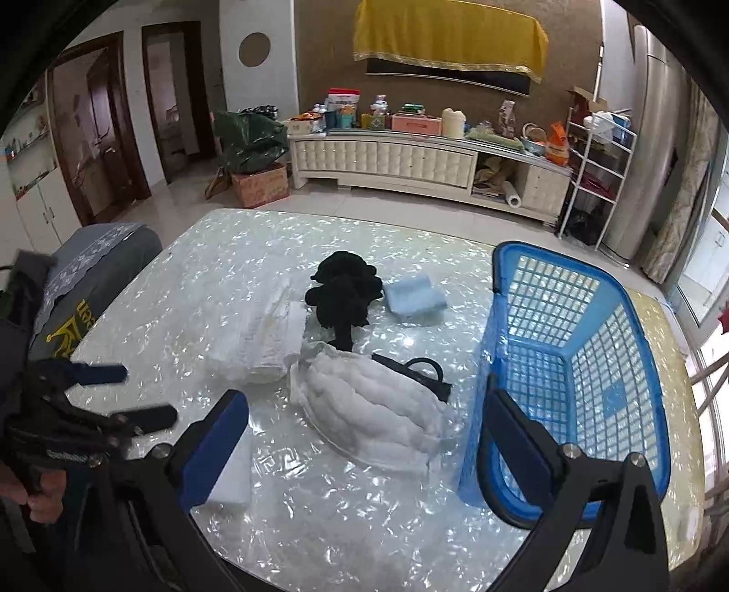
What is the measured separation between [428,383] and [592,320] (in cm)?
21.8

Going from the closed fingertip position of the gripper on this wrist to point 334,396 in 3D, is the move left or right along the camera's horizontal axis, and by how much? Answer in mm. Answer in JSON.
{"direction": "left", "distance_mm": 31}

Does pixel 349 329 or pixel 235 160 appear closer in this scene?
pixel 349 329

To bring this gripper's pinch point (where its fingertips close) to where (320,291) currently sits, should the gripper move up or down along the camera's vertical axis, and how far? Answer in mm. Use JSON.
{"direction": "up", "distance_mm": 60}

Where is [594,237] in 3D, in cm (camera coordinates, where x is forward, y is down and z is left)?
(125.4, -45.5, -142.3)

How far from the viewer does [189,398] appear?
0.893ft

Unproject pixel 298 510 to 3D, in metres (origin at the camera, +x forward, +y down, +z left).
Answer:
(0.199, 0.180, 0.060)

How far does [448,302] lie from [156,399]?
16.29 inches

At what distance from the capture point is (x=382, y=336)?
0.34 m

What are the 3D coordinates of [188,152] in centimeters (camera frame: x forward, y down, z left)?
(276.7, -215.5, 240.8)

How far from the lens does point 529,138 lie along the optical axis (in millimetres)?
1181

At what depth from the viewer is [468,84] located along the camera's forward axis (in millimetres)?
1168

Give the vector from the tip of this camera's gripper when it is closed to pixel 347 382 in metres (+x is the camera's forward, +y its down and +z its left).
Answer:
(0.138, 0.034, 0.019)

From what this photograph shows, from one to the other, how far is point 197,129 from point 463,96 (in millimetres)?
3170

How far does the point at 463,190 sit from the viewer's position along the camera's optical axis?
1.42 meters

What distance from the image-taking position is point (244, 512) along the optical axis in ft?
0.63

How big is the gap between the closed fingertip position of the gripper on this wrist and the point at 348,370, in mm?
150

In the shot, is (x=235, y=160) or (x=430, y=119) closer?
(x=430, y=119)

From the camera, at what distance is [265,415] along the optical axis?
264 mm

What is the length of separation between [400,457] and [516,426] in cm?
17.7

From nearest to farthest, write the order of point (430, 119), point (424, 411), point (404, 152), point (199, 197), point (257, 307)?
point (424, 411) < point (257, 307) < point (430, 119) < point (404, 152) < point (199, 197)

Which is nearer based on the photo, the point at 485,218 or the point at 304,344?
the point at 304,344

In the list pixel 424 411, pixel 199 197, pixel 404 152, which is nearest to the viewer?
pixel 424 411

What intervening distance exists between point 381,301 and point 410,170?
4.388ft

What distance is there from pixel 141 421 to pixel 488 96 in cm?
192.4

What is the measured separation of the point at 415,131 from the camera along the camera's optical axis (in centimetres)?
124.8

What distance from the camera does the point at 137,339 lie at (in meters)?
0.33
